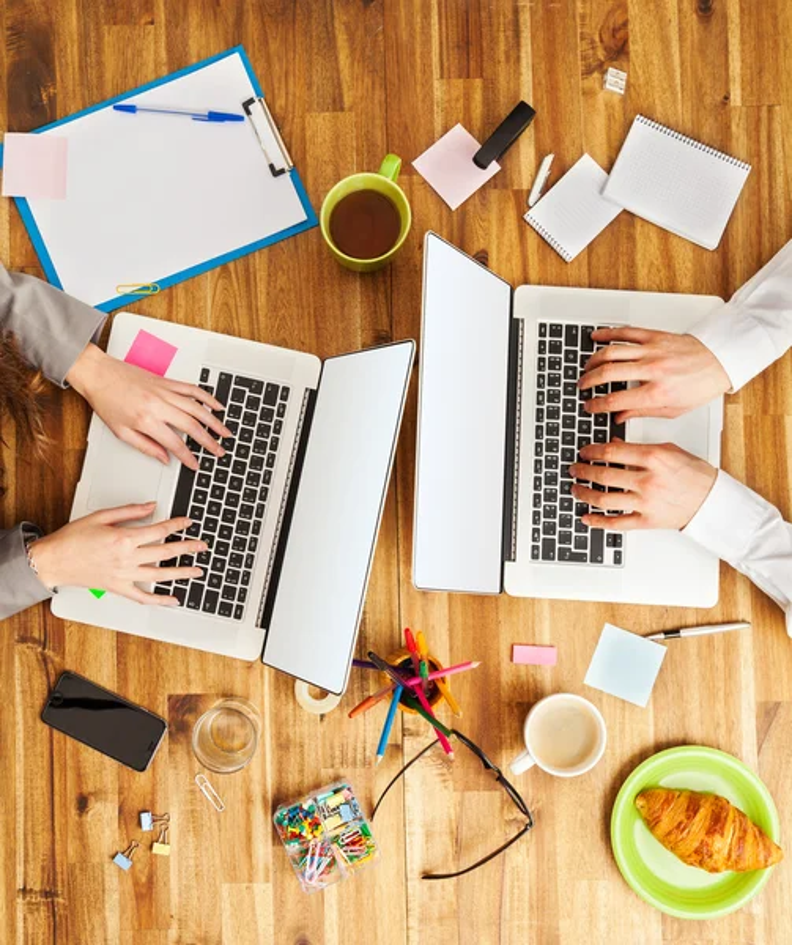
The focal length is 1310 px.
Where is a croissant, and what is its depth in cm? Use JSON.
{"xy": [706, 830], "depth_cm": 146.6}
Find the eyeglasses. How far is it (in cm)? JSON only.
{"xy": [498, 778], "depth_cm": 149.9}
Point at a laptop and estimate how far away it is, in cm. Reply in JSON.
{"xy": [260, 501], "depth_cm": 151.5}
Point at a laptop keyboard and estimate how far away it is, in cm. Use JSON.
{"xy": [227, 496], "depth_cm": 151.9}
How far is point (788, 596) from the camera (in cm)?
149.3
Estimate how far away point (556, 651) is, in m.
1.53
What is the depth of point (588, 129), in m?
1.56
